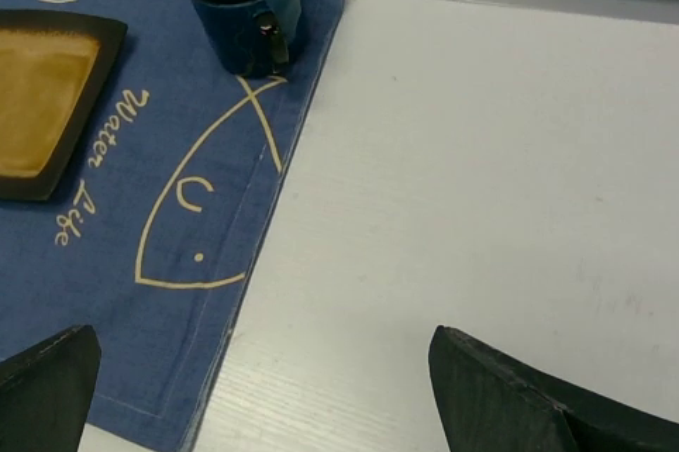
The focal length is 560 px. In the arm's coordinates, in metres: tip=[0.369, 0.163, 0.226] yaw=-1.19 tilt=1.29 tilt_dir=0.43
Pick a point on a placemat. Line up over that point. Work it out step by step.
Placemat: pixel (166, 289)
Going straight down, the gripper lands at: (327, 437)
Gap right in the picture ≈ -0.113 m
Gap up in the picture ≈ 0.106 m
Picture right, in the arm's axes = (cos(yaw), sin(yaw)) = (cos(-1.19), sin(-1.19)) = (0.372, -0.928)
Picture up, in the arm's axes = (-sin(yaw), cos(yaw)) = (0.928, 0.372)
Move = gap right * picture right + gap up * picture up = -0.113 * (0.372, -0.928) + 0.106 * (0.928, 0.372) = (0.056, 0.144) m
Target = tip + move = (0.369, 0.163) + (0.056, 0.144) = (0.425, 0.307) m
Distance to move = sqrt(0.056^2 + 0.144^2) = 0.155 m
Lined up before moving (within 0.02 m)? 0.155 >= 0.02, so no
